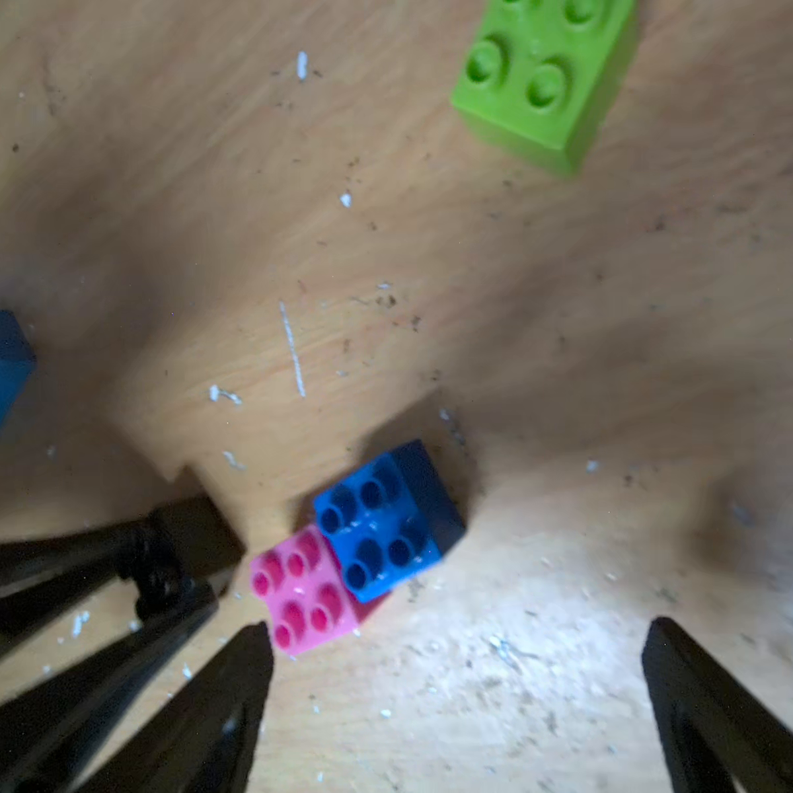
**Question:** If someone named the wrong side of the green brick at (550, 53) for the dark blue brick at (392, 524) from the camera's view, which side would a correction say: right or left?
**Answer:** left

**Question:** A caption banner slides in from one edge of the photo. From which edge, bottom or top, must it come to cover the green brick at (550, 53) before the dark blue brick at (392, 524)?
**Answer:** top

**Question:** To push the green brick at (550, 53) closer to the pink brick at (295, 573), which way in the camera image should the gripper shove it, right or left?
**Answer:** left

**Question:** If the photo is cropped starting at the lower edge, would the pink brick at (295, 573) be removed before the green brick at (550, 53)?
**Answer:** yes

